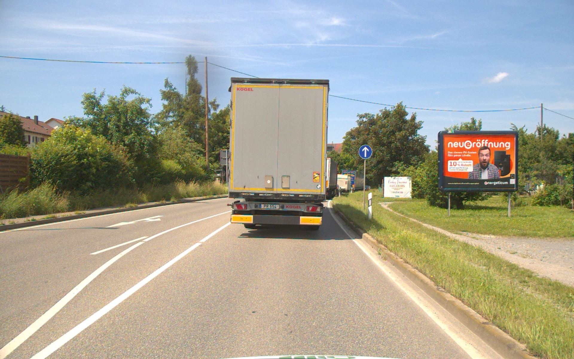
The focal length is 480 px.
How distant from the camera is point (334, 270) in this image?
8.25 metres

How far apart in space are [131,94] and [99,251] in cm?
2109

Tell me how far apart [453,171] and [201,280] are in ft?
62.0

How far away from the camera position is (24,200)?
16.1 metres

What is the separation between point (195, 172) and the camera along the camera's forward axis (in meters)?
40.1

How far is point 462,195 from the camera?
28528 millimetres

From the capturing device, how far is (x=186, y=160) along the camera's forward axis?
121 ft

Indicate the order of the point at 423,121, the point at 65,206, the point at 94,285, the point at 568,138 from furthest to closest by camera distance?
the point at 568,138
the point at 423,121
the point at 65,206
the point at 94,285

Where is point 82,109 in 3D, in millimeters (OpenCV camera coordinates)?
(-11919, -3623, 27435)

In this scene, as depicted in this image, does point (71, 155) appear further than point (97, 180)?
No

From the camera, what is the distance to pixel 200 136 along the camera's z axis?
163ft

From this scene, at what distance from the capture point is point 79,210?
19.5 m

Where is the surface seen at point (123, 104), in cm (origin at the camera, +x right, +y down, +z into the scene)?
(-1021, -415, 2923)

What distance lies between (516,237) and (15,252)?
15.8 m

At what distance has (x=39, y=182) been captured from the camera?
18.5m

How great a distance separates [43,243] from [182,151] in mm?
26884

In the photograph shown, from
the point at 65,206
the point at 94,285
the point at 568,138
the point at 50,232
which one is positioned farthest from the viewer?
the point at 568,138

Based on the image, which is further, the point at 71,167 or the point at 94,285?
the point at 71,167

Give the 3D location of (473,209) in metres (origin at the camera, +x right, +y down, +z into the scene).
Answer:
(10.43, 1.80, 27.67)

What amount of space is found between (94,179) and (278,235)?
39.6 feet

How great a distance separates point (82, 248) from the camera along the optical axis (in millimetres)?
10234

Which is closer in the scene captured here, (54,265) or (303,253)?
(54,265)

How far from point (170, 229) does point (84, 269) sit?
6193 mm
